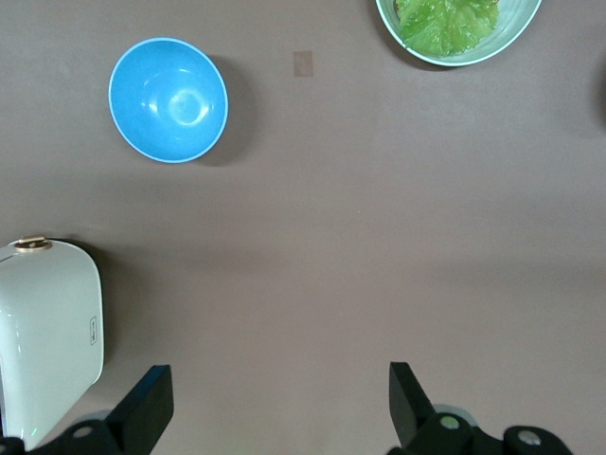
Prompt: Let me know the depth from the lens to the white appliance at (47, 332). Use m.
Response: 0.413 m

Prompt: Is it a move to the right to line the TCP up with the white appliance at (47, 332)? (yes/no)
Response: no

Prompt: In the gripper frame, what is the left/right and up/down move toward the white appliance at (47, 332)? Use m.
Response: 0.283 m to the left; 0.074 m down

